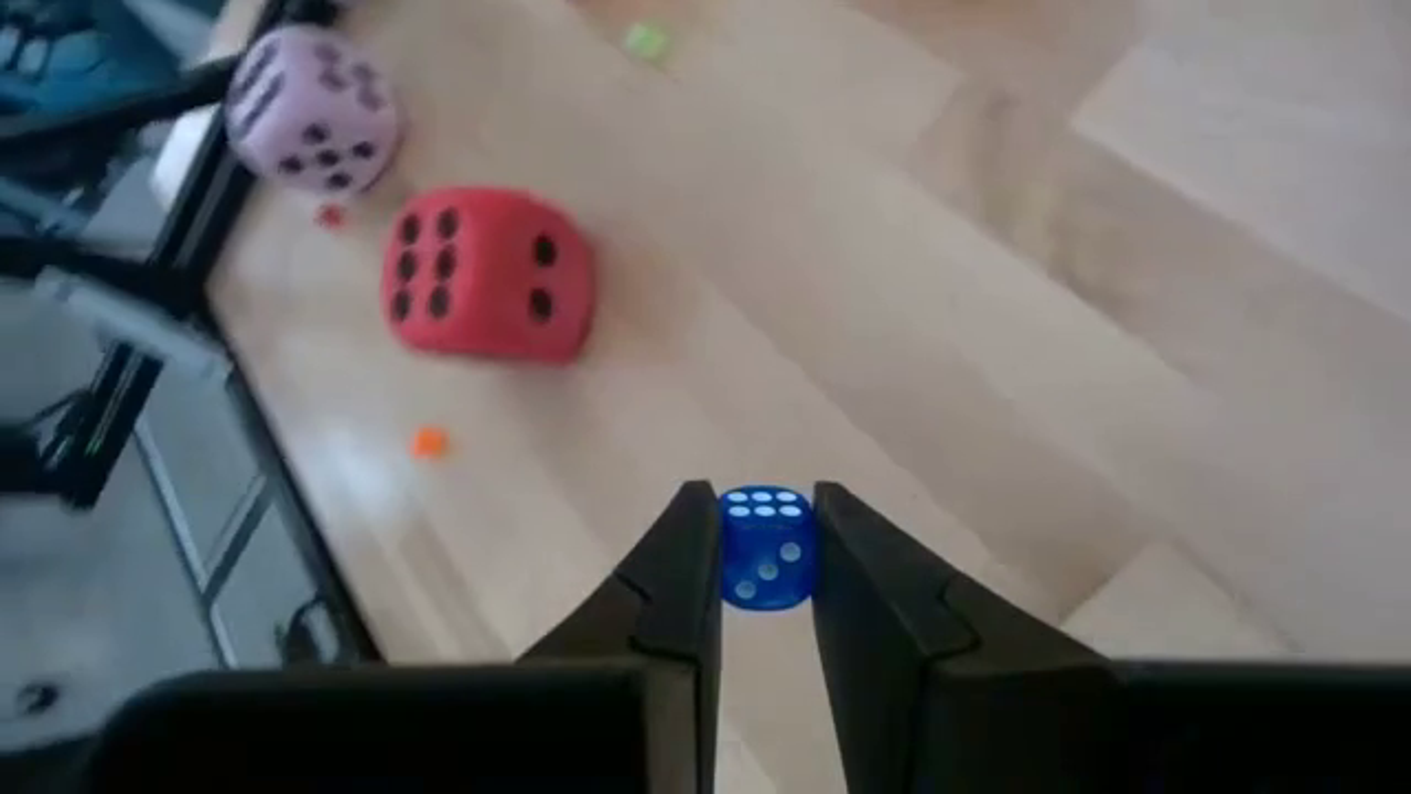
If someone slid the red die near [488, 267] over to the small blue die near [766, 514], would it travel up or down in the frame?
down
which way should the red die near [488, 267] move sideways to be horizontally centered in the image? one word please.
right
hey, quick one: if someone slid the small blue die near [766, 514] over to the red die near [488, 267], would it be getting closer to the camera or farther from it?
farther
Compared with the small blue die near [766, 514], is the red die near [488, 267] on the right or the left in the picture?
left
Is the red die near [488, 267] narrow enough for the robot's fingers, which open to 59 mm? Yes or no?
no
